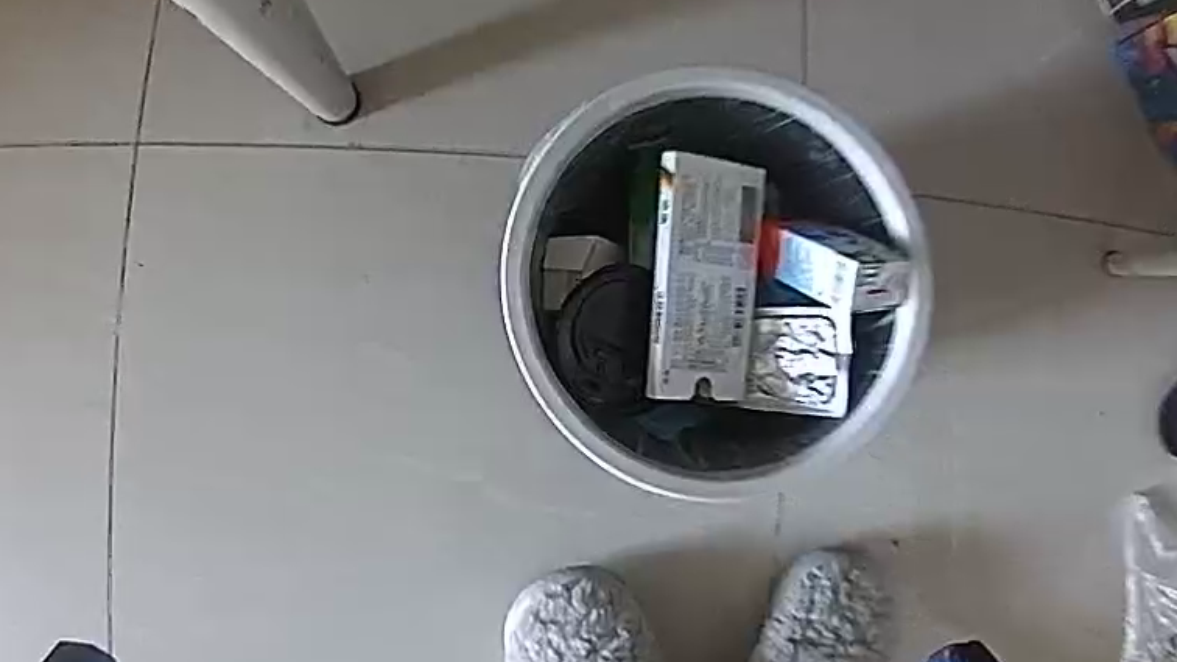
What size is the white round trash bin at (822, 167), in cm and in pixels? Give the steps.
Physical size ≈ 25.6 cm
Opposite edges: (715, 69), (715, 499)
Size in the image = 499 - 69 = 430 px
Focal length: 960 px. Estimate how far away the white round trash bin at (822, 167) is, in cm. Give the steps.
Distance = focal length · physical size / size in the image = 960 · 25.6 / 430 = 57.2 cm
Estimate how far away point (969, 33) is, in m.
0.81
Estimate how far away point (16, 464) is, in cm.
84.1
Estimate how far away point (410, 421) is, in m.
0.83
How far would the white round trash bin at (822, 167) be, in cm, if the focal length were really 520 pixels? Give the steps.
Distance = focal length · physical size / size in the image = 520 · 25.6 / 430 = 31.0 cm
